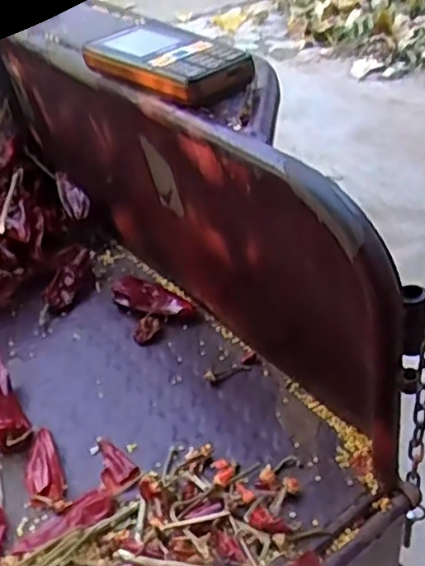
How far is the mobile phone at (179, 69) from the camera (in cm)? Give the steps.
Opposite edges: (90, 41), (242, 88)
Actual size across the line of sight ≈ 11.0 cm
Size in pixels = √((242 − 90)² + (88 − 41)²) = 159 px
Focal length ≈ 630 px
Distance = focal length × actual size ÷ size in pixels = 630 × 11.0 ÷ 159 = 43.6 cm
